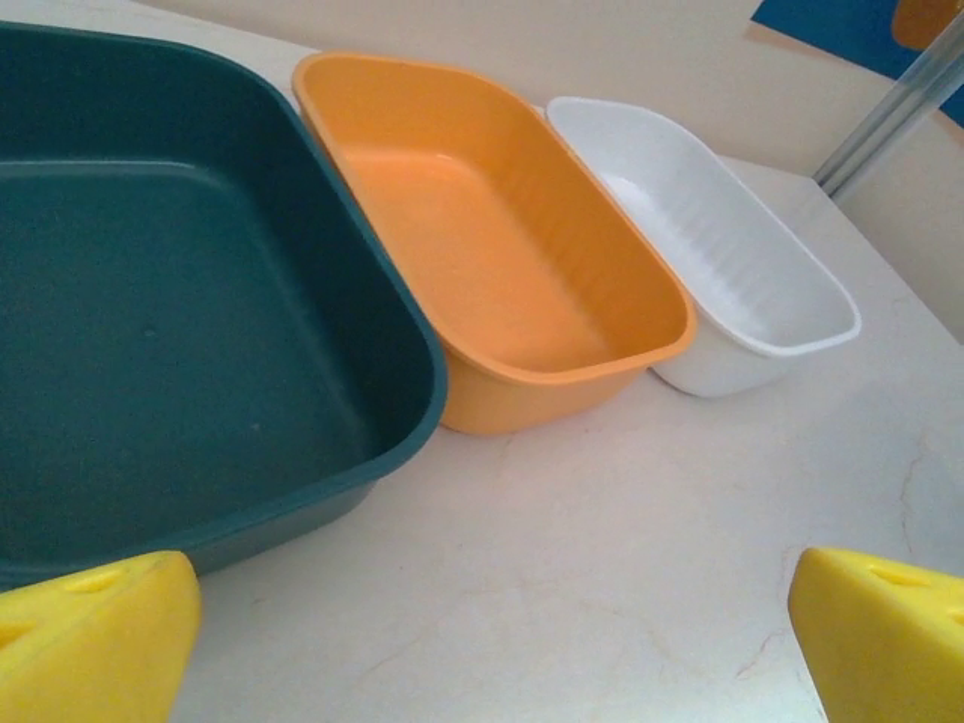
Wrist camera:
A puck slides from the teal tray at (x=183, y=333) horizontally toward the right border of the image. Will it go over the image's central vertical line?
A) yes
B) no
A

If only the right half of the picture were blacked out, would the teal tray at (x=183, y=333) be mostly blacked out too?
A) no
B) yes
A

